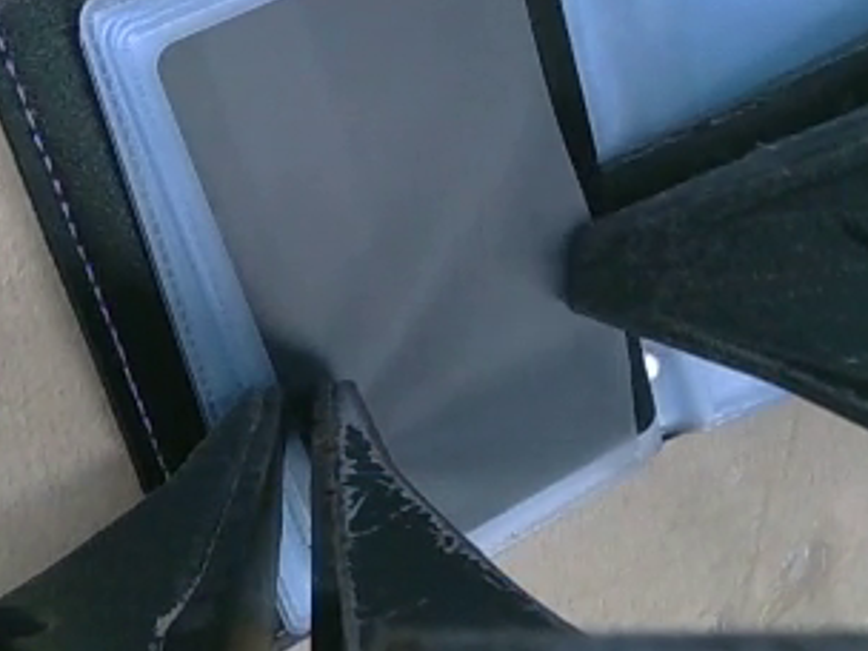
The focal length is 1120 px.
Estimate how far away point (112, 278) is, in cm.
13.9
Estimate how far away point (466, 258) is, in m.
0.15
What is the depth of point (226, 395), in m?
0.14
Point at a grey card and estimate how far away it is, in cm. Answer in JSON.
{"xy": [366, 118], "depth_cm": 14.3}
